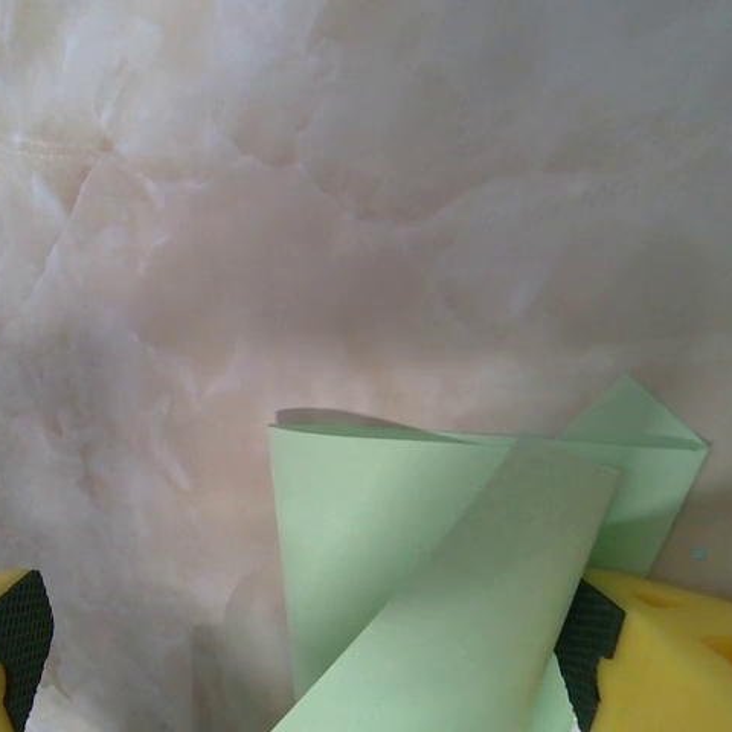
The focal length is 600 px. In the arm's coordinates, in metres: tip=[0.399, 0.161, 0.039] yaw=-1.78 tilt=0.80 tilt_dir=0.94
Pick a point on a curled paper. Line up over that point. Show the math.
Curled paper: pixel (421, 534)
Going straight down, the gripper lands at: (405, 541)
Offset right in the picture ≈ 0.003 m
Offset up in the picture ≈ 0.003 m
Picture right, in the arm's axes = (cos(yaw), sin(yaw)) = (cos(-1.78), sin(-1.78)) = (-0.208, -0.978)
Picture up, in the arm's axes = (-sin(yaw), cos(yaw)) = (0.978, -0.208)
Move = offset right × picture right + offset up × picture up = 0.003 × (-0.208, -0.978) + 0.003 × (0.978, -0.208) = (0.002, -0.004) m
New position = tip + move = (0.399, 0.161) + (0.002, -0.004) = (0.401, 0.157) m
Length of the move = √(0.002² + (-0.004)²) = 0.004 m
Lined up to begin with (within 0.02 m)? 0.004 < 0.02, so yes
